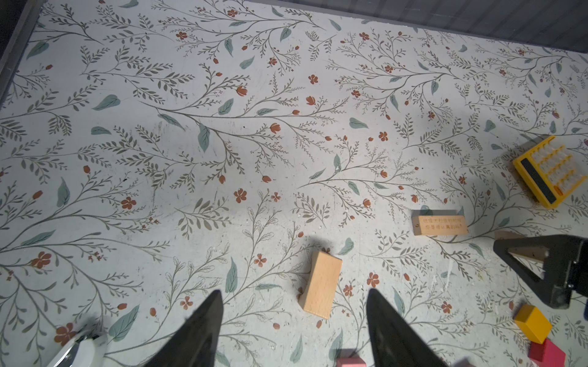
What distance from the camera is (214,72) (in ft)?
1.02

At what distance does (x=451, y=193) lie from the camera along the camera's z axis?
320 millimetres

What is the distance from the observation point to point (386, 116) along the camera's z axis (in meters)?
0.34

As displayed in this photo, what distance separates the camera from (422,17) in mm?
441

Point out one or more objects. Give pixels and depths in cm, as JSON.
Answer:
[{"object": "slanted tan wooden bar", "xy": [320, 285], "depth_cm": 22.6}]

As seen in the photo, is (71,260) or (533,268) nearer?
(71,260)

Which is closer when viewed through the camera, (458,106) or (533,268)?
(533,268)

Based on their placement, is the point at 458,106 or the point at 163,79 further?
the point at 458,106

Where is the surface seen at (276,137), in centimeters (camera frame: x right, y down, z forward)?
(-2.6, -6.2, 29.8)

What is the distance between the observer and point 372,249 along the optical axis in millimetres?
276

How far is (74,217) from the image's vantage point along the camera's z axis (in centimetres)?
23.1

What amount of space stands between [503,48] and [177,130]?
0.66 metres

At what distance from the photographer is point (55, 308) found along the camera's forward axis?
0.21 meters

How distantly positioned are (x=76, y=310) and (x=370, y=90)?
1.520 ft

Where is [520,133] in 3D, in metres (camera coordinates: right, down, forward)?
(0.418, -0.086, 0.381)

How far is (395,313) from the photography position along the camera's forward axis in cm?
7.7

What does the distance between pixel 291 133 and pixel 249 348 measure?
0.25 metres

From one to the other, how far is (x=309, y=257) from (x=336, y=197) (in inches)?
3.30
